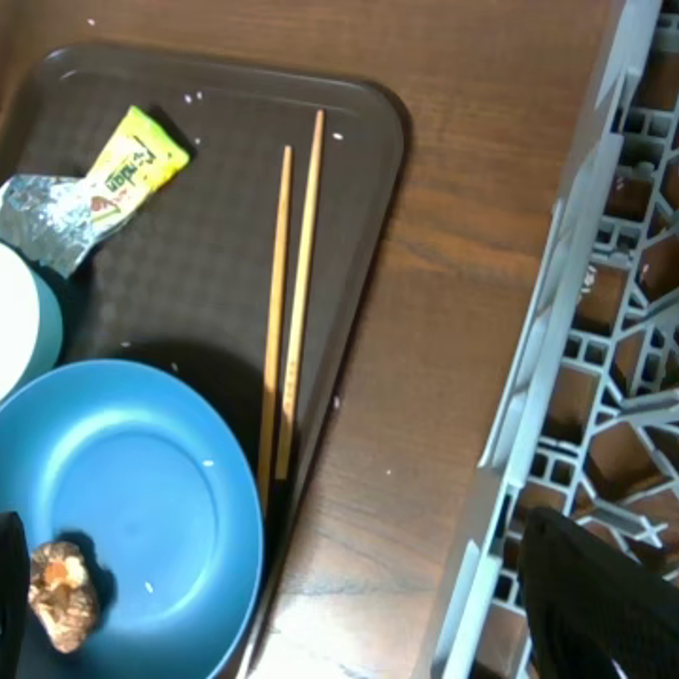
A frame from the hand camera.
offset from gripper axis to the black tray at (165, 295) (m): left: 0.08 and down: 0.07
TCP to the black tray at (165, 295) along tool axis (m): 0.31
